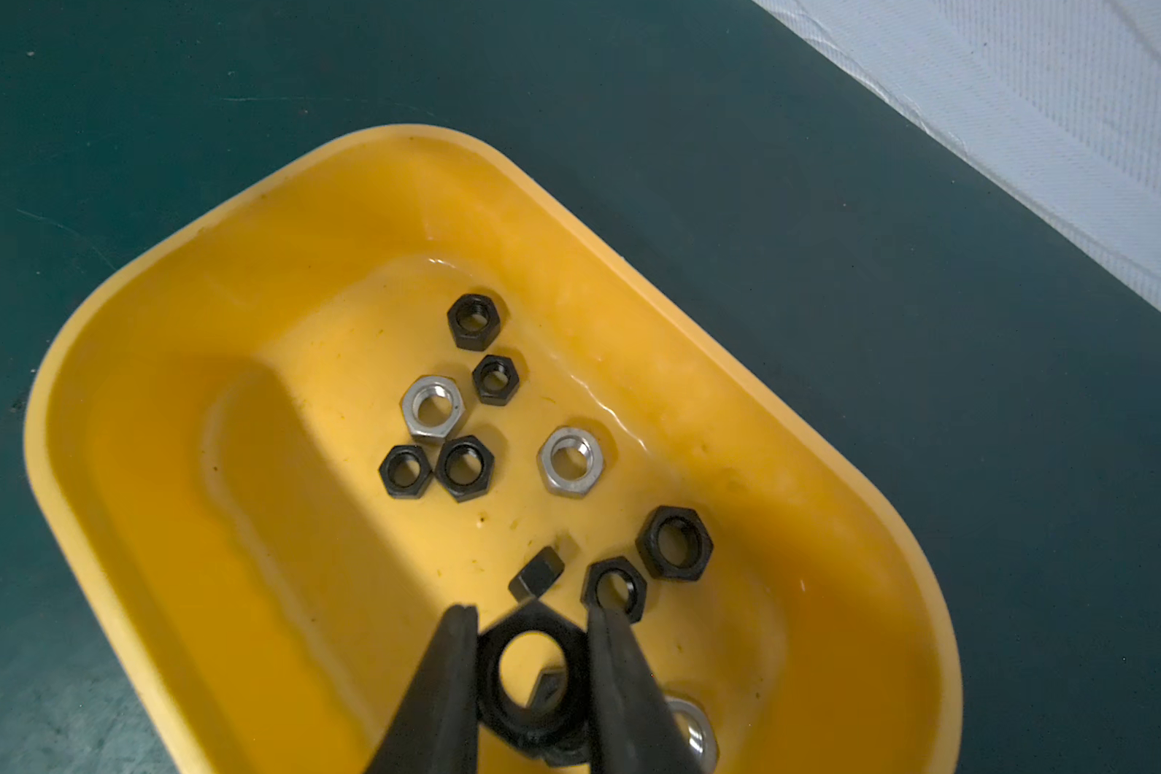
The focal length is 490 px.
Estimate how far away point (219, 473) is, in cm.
18.9
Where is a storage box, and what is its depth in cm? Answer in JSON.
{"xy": [147, 357], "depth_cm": 16.6}
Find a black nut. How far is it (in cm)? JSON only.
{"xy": [526, 729], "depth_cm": 8.5}
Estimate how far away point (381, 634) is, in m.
0.174
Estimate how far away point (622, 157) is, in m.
0.286
